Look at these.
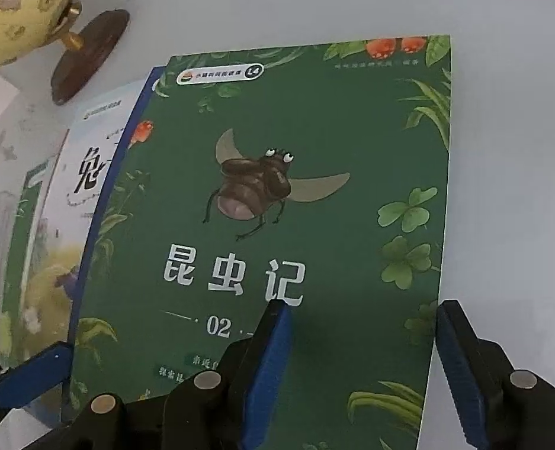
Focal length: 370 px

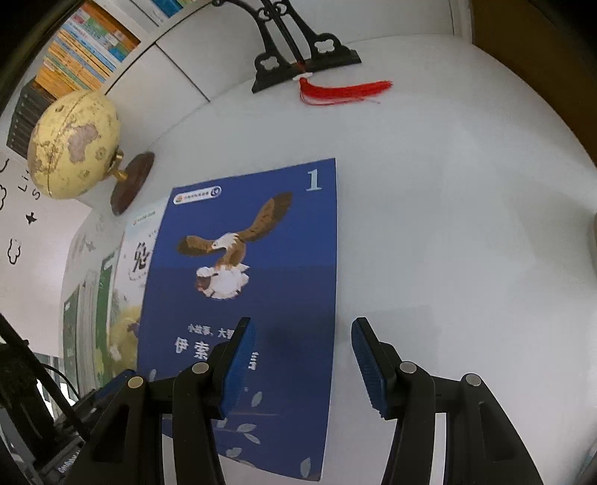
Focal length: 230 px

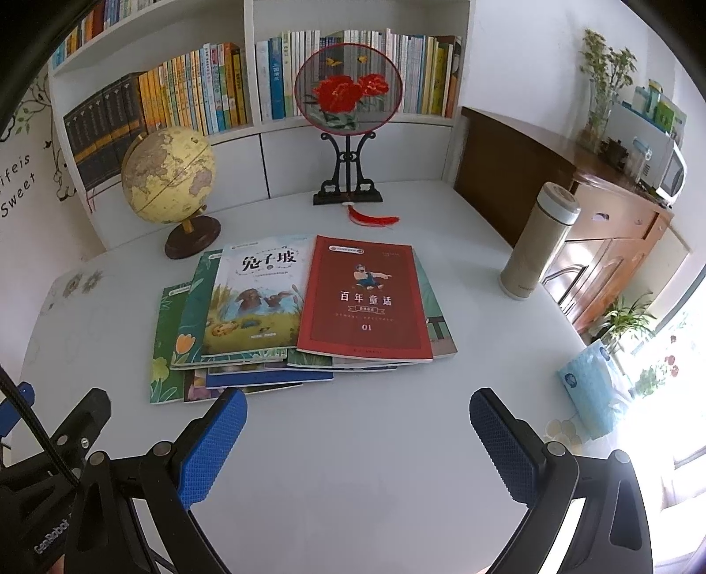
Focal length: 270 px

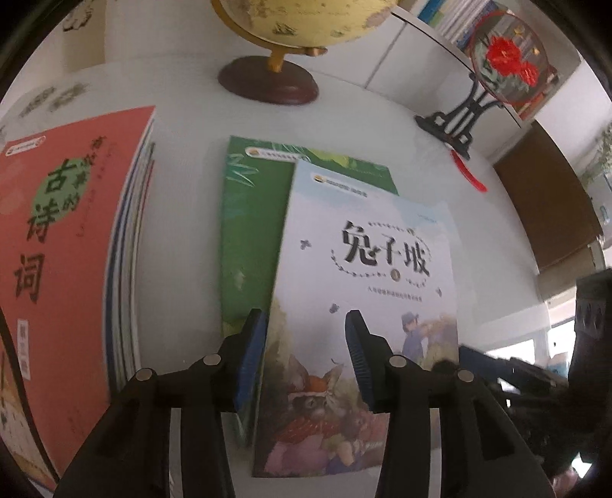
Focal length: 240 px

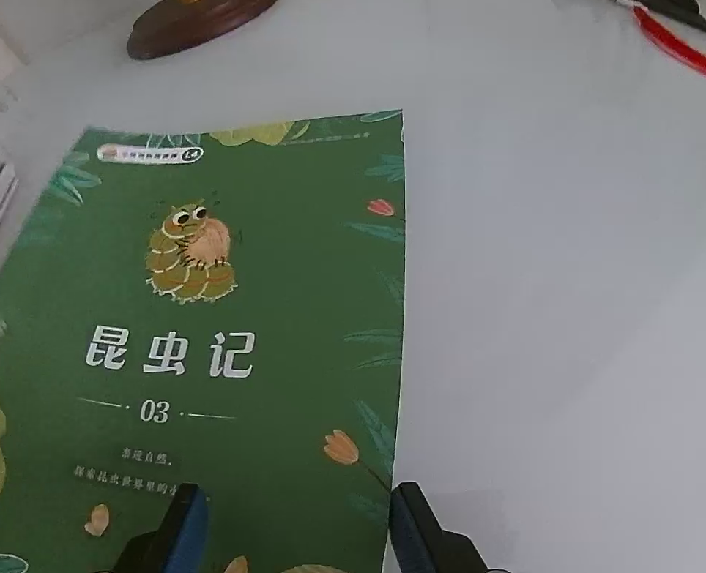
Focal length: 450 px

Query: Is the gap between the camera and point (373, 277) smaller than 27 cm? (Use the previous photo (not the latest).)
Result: Yes.
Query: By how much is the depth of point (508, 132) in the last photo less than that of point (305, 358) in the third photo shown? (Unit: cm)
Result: 12.6 cm.
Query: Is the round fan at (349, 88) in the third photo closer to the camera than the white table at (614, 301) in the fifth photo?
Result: No.
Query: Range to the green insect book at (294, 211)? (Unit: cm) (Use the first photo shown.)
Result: About 14.3 cm.
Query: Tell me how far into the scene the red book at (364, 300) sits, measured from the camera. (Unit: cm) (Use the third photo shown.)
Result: About 37.2 cm.
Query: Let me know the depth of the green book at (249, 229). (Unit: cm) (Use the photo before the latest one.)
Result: About 14.7 cm.
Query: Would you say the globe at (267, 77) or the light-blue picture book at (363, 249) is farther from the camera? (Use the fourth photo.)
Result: The globe.
